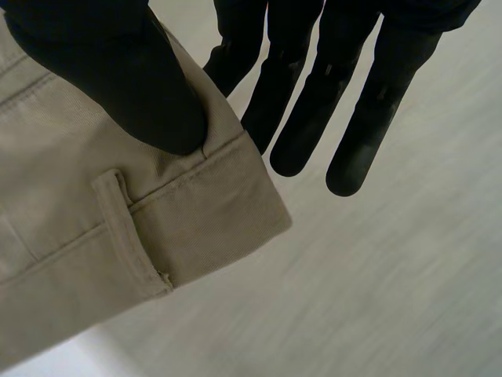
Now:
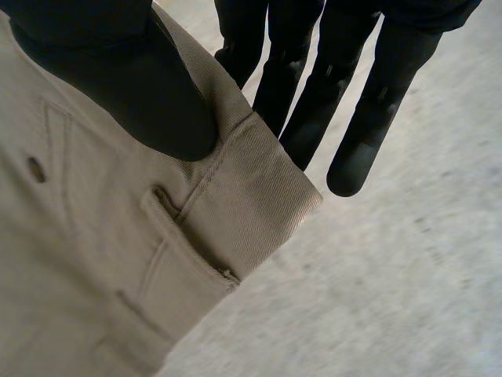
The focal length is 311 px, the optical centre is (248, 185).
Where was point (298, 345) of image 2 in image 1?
[393, 262]
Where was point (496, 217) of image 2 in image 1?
out of view
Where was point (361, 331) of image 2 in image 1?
[461, 245]
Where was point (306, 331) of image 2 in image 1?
[401, 247]
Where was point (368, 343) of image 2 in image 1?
[468, 257]
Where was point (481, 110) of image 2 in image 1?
out of view
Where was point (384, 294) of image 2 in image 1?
[485, 207]
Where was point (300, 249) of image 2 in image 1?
[389, 167]
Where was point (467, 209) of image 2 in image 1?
out of view
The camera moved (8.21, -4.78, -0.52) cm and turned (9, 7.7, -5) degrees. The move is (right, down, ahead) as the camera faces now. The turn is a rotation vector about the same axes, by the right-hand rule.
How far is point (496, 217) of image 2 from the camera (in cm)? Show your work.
Same point in image 1: out of view, so can't triangulate
Depth: about 66.9 cm
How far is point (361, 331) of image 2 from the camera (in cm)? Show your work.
Same point in image 1: (461, 245)
Lens distortion: small
With the camera's turn undone = (461, 245) rotated by (-9, -7.7, 5) degrees = (405, 307)
Disparity in x = 405 - 361 = 44 px
Pixels from centre = 405 - 248 = 157 px
Depth = (focal length * move right - pixels from centre * move ahead) / disparity = (311 * 8.21 - 157 * (-0.52)) / 44 = (2553.31 - (-81.64)) / 44 = 2634.95 / 44 = 59.9 cm
